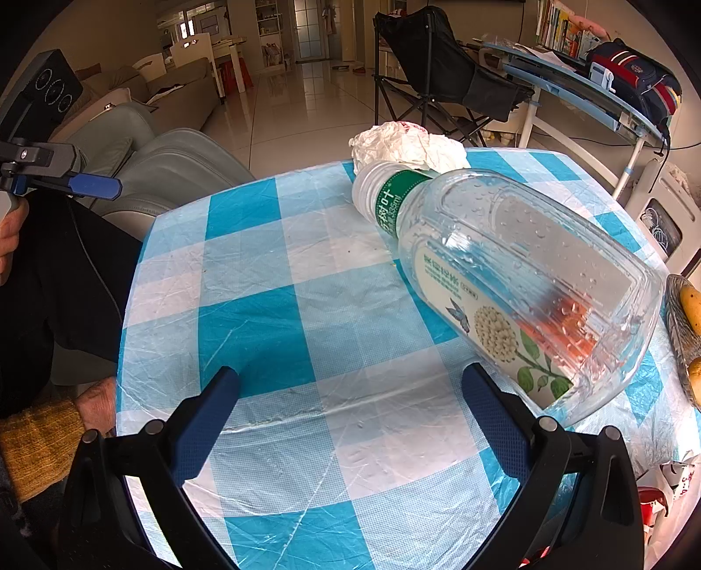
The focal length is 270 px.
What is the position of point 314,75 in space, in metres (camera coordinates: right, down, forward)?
(-0.449, -2.726, 2.511)

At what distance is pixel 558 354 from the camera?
2.06 inches

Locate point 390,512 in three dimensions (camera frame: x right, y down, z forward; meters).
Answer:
(0.015, 0.082, 0.076)

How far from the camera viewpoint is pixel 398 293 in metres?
0.131

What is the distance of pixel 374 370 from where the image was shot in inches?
4.33

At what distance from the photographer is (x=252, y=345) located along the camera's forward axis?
0.117 m

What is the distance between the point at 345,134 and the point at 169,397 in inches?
58.49

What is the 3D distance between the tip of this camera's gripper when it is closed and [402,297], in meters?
0.042

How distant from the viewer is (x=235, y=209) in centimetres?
17.4

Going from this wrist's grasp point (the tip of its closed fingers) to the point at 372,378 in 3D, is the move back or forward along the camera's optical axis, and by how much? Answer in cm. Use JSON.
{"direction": "back", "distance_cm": 2.1}

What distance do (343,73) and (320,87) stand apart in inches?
34.28

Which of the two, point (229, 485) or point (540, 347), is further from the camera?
point (229, 485)

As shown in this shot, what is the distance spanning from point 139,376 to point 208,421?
68mm

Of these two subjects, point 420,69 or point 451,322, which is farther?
point 420,69

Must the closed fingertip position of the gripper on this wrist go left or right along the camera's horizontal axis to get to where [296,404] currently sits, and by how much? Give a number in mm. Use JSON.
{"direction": "left", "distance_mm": 23}

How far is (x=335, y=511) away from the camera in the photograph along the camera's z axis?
7.7 cm

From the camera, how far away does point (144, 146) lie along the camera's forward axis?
438 mm

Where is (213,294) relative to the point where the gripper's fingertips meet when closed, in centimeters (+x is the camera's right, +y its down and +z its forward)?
(-7.6, -3.6, 0.4)

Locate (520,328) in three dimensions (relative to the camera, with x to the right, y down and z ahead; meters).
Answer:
(0.048, 0.010, 0.064)

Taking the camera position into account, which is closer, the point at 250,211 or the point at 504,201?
the point at 504,201

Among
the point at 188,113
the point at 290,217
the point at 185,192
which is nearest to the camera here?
the point at 290,217

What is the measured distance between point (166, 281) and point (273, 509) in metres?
0.139

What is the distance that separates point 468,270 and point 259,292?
0.100m

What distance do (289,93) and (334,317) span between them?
2722 mm

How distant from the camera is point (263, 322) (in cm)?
12.4

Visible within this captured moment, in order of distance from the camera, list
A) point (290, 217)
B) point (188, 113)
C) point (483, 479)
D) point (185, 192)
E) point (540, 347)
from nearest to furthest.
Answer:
point (540, 347)
point (483, 479)
point (290, 217)
point (185, 192)
point (188, 113)

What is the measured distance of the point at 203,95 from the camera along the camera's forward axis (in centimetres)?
164.9
